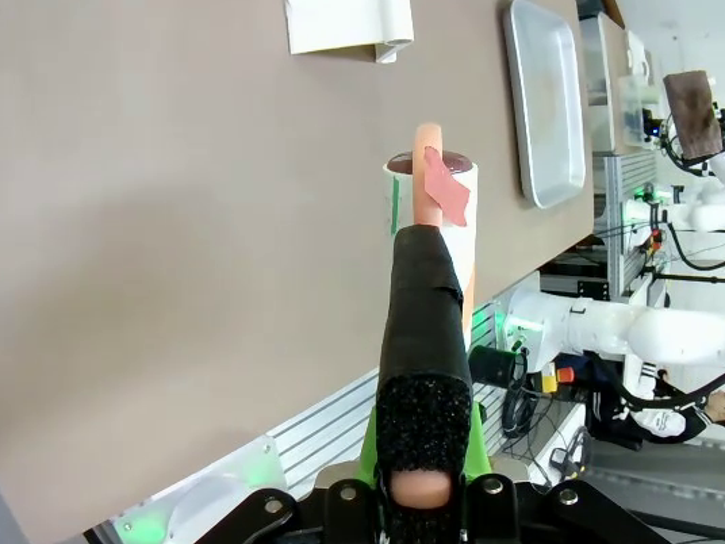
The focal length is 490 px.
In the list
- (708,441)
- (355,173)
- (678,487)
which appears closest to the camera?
(355,173)

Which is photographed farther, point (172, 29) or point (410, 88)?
point (410, 88)

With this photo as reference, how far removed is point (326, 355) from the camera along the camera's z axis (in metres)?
0.481

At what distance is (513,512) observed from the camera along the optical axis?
0.287 ft

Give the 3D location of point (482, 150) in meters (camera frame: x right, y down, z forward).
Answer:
(0.169, -0.174, 0.669)

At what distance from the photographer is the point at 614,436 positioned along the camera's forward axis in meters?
2.400

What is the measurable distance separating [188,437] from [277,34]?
0.357 meters

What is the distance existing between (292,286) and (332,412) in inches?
12.35

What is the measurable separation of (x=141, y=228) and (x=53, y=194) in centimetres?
7.2

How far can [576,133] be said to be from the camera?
92.1 centimetres

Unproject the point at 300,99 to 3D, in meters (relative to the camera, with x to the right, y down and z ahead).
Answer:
(-0.058, -0.159, 0.431)

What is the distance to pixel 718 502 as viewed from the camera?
2619 millimetres

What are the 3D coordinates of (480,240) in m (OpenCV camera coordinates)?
(0.169, -0.047, 0.686)

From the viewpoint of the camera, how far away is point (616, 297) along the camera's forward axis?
1.973 meters

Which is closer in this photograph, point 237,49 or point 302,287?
point 237,49

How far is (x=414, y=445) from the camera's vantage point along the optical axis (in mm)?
97

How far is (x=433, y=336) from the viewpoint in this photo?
0.341ft

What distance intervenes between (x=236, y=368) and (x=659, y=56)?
3.759 metres

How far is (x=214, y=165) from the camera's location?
0.376 meters

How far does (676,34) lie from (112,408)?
3885 mm

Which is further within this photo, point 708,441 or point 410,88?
point 708,441

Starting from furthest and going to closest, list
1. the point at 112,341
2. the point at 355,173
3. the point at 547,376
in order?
the point at 547,376
the point at 355,173
the point at 112,341
